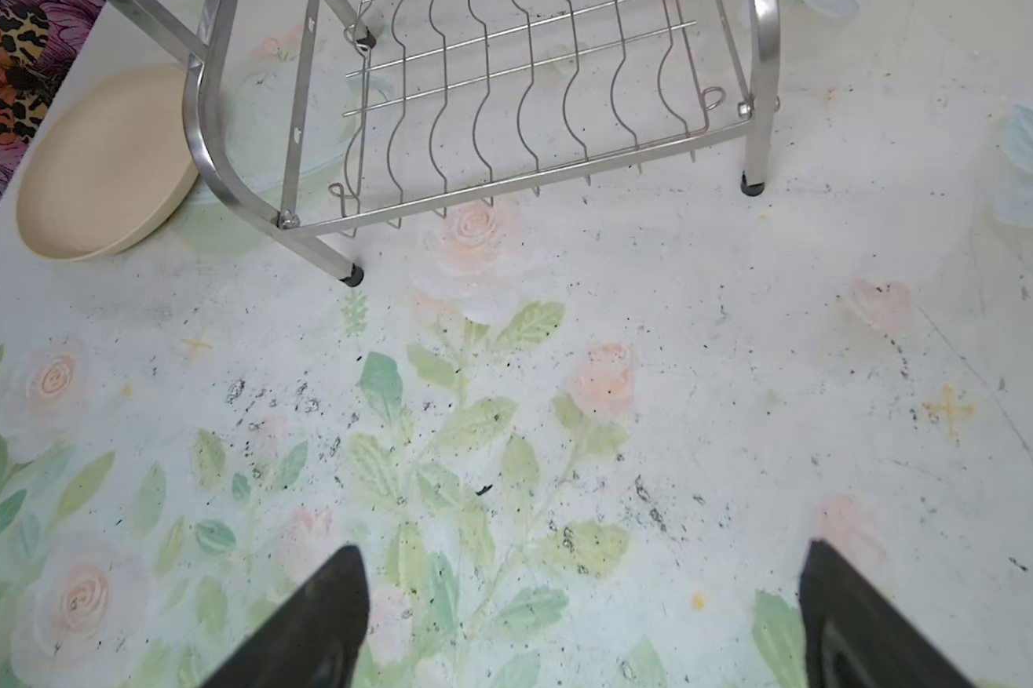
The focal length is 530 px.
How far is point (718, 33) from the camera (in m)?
0.42
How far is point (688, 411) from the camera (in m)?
0.33
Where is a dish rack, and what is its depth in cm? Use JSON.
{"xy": [531, 43], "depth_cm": 45.7}
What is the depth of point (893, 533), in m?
0.28
